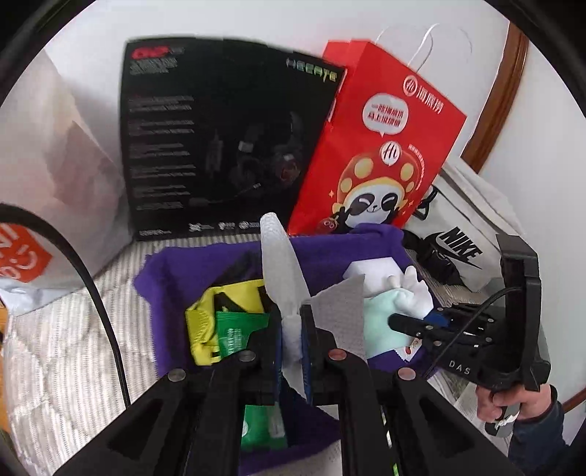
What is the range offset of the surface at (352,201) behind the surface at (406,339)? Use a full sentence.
Along the viewing axis, the surface at (352,201) lies beyond the surface at (406,339) by 8.8 cm.

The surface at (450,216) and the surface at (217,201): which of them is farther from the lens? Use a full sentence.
Between the surface at (450,216) and the surface at (217,201), the more distant from the lens is the surface at (450,216).

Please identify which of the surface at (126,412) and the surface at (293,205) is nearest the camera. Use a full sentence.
For the surface at (126,412) versus the surface at (293,205), closer to the camera is the surface at (126,412).

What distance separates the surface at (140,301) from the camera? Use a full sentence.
The surface at (140,301) appears at a camera distance of 19.6 cm.

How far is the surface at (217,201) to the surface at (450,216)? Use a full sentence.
As the crow flies, the surface at (217,201) to the surface at (450,216) is 38.7 cm.

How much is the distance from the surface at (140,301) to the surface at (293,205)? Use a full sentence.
The direct distance between the surface at (140,301) and the surface at (293,205) works out to 21.9 cm.

